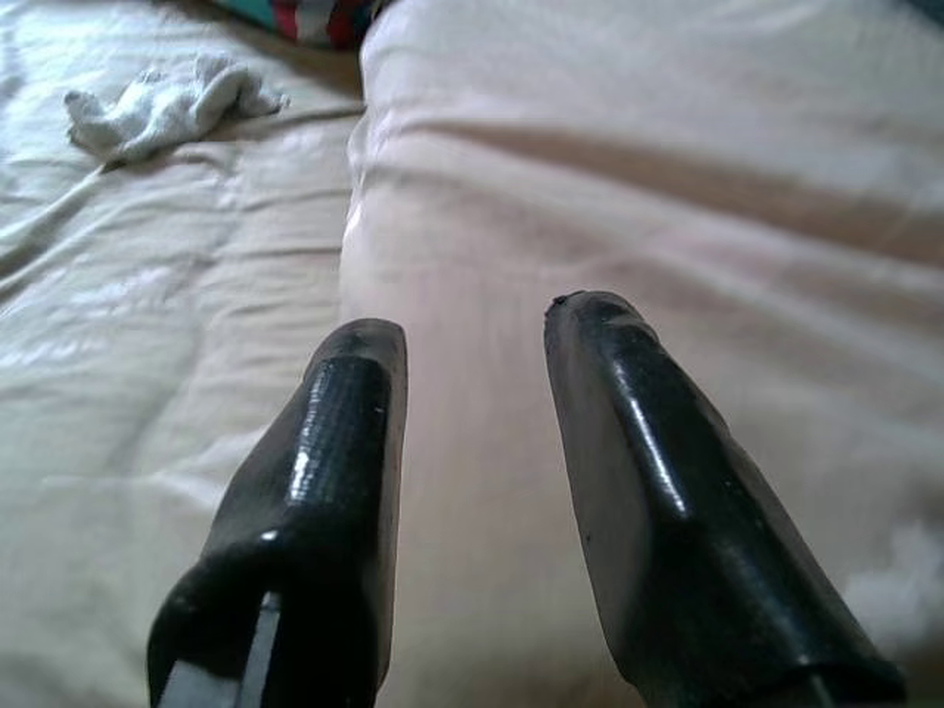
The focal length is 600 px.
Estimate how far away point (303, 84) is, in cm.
58.6
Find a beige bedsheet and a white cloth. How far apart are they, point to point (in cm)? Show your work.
Beige bedsheet: at (168, 286), depth ≈ 40.1 cm
White cloth: at (162, 111), depth ≈ 52.8 cm
Offset across the image ≈ 18.5 cm
Depth offset = 52.8 - 40.1 = 12.7 cm
Distance = √(offset across the image² + depth offset²) = √(18.5² + 12.7²) = 22.4 cm
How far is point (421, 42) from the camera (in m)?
0.41
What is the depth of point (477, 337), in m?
0.19
